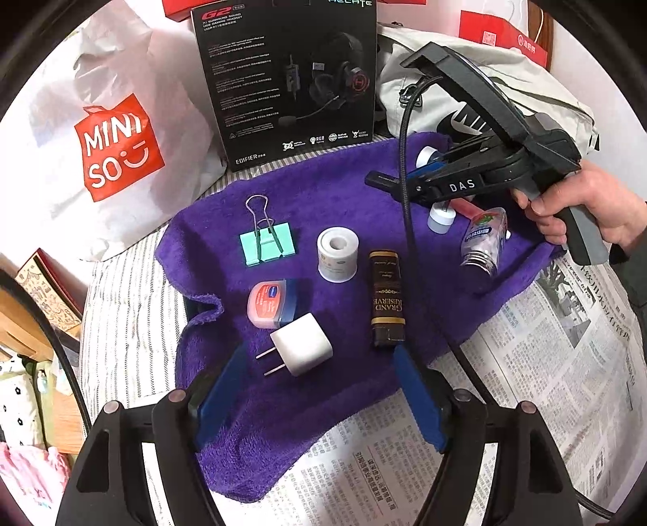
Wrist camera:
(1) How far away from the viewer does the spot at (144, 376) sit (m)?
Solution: Maybe 0.16 m.
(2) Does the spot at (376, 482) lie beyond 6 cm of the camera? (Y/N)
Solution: Y
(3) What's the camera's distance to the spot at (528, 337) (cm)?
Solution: Roughly 15 cm.
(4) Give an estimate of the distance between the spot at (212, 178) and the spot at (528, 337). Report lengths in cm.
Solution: approx 38 cm
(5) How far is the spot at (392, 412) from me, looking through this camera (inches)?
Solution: It's about 5 in away.
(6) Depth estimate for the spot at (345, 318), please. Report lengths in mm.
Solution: The camera is 172 mm from the spot at (345, 318).
